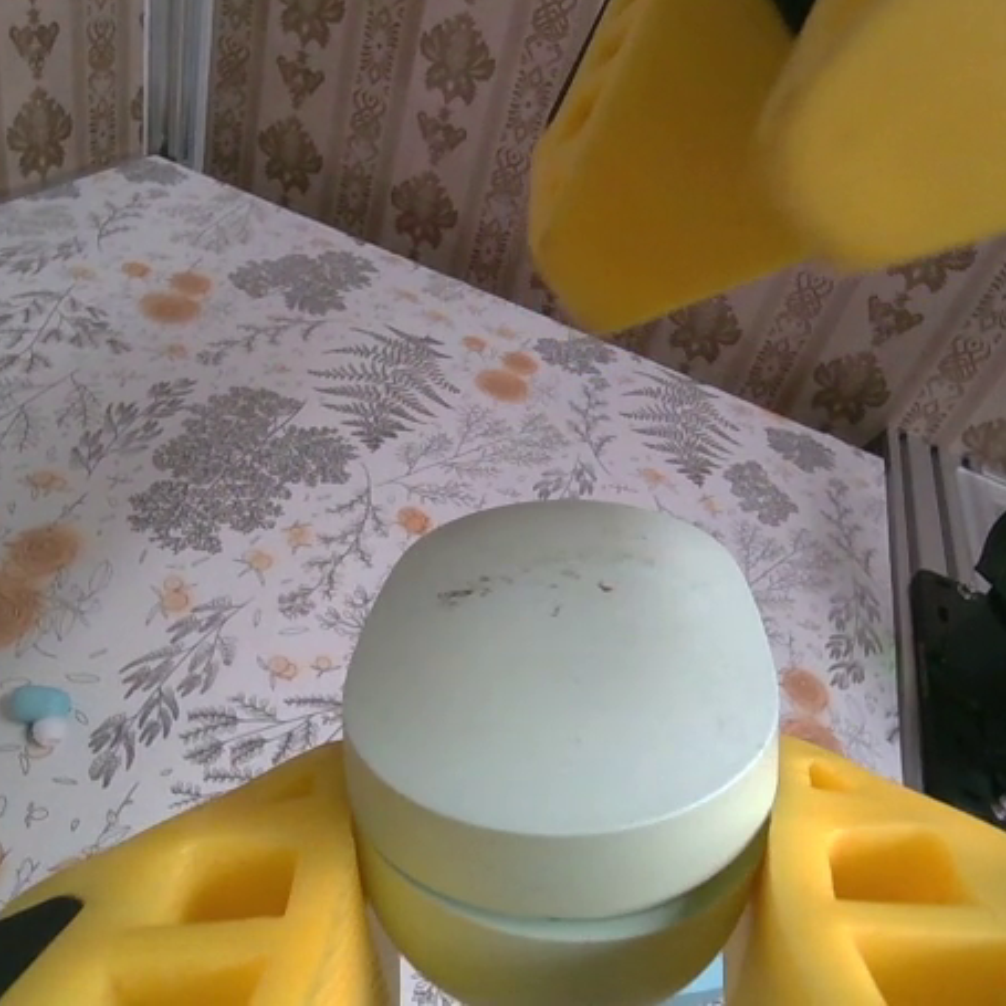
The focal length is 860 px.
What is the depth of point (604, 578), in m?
0.085
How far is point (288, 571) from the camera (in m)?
0.442
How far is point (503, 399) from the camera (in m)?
0.629
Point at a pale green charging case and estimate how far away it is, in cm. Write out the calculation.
Position in the image: (558, 686)
Edges: (346, 753), (774, 753)
Size in the image = 774 - 346 = 428 px
Actual size: about 3.5 cm
Depth = focal length * actual size / size in the image = 860 * 3.5 / 428 = 7.0 cm
